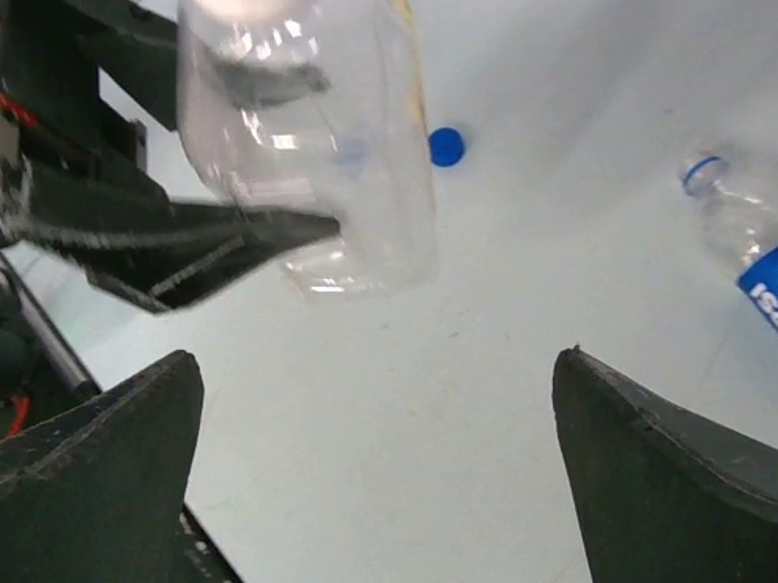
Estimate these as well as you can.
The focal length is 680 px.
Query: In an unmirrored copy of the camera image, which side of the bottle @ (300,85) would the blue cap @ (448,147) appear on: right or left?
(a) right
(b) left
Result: (a)
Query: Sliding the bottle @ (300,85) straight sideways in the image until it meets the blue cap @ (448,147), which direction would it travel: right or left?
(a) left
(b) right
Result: (b)
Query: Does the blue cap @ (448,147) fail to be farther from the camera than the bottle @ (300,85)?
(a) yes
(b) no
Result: (b)
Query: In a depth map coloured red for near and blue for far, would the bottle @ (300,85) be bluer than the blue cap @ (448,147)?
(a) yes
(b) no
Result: (b)
